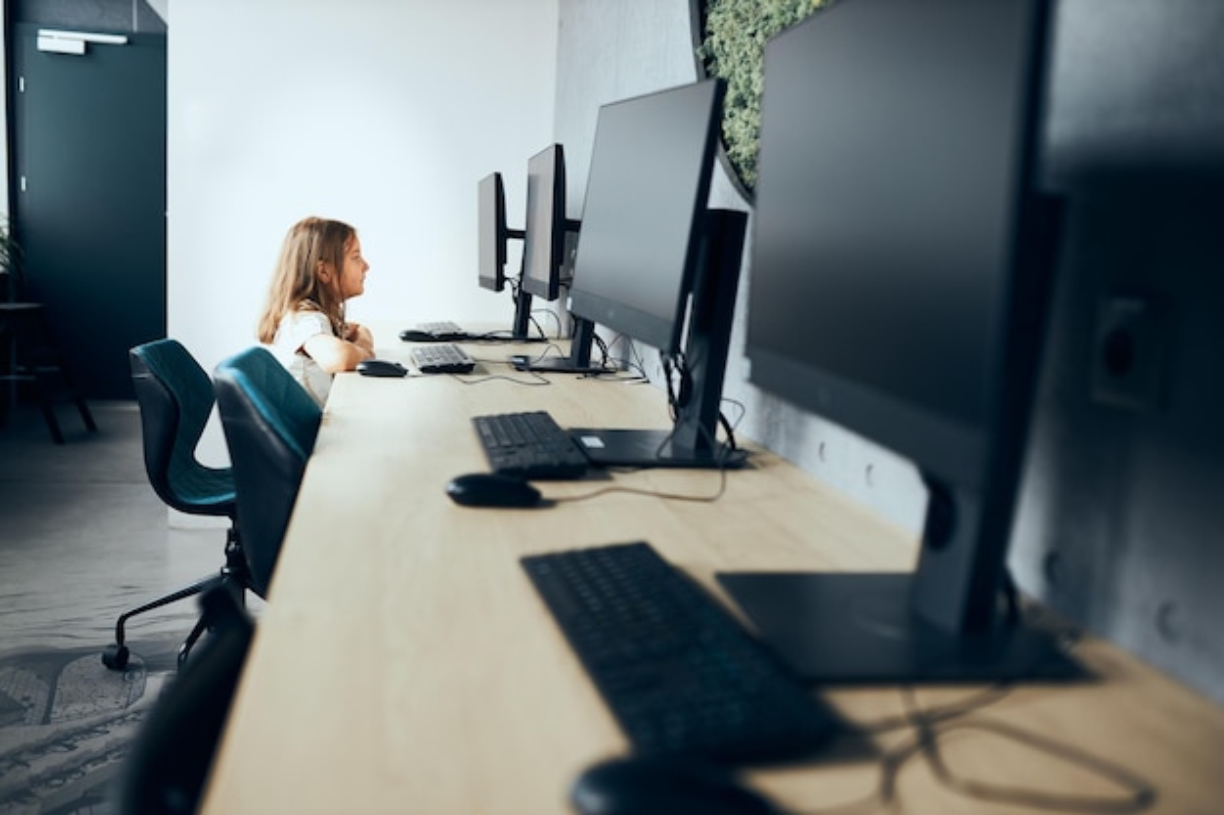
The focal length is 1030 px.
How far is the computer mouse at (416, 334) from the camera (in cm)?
334.9
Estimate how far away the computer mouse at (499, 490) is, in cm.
130.6
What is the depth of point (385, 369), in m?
2.465
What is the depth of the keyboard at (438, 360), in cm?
263.5
